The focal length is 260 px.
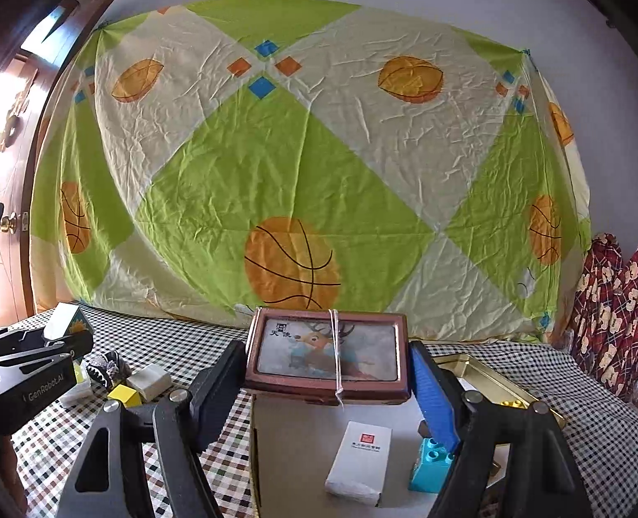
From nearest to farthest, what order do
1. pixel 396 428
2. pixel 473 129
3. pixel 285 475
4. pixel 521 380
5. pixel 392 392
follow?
pixel 392 392 → pixel 285 475 → pixel 396 428 → pixel 521 380 → pixel 473 129

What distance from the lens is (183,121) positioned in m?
0.362

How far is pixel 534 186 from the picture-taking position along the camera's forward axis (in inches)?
15.73

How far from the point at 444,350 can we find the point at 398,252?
0.204 meters

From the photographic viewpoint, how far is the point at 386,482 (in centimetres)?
14.2

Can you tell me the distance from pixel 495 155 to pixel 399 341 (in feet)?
1.627

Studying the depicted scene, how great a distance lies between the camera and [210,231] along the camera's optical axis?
38.8 cm

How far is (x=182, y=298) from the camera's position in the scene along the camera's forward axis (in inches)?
16.88

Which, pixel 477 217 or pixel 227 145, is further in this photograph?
pixel 477 217

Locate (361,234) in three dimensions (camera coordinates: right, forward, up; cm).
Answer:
(6.6, 39.8, 3.9)

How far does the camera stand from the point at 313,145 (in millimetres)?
381

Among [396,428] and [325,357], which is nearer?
[325,357]

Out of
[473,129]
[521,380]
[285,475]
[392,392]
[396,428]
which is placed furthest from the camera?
[473,129]

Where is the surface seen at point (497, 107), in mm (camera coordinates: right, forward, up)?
(386, 383, 344)

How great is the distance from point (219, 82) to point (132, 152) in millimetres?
208

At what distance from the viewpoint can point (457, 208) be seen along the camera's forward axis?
0.400m

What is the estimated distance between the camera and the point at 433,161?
1.284ft

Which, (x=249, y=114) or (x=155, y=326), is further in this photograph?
(x=155, y=326)

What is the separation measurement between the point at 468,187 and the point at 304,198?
297 mm

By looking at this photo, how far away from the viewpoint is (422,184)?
39.4 cm

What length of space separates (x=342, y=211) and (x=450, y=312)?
26.7cm

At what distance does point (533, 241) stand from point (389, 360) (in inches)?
21.25

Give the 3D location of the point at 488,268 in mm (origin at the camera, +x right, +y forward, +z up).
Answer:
(324, 412, -14)
